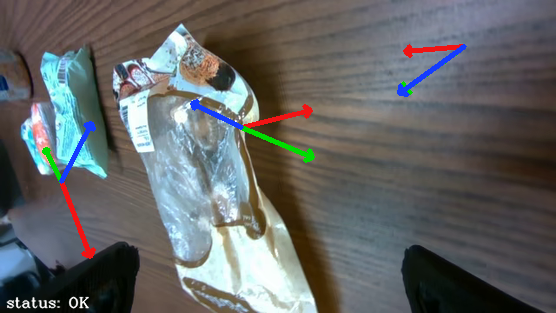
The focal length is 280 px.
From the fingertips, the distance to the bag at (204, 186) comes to 93 mm.
